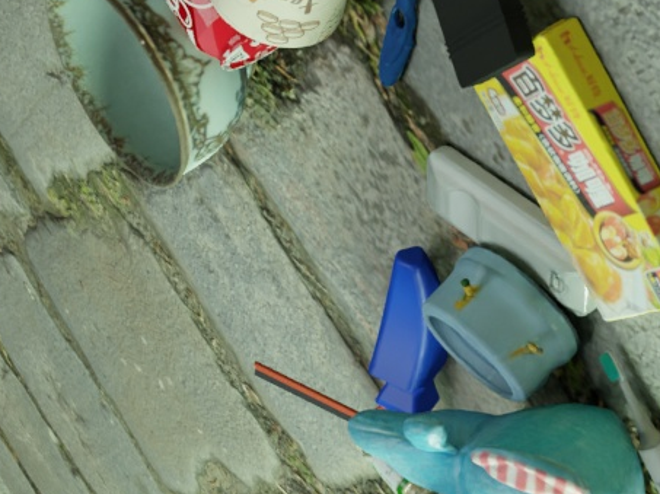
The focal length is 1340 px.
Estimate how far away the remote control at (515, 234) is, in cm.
77.0
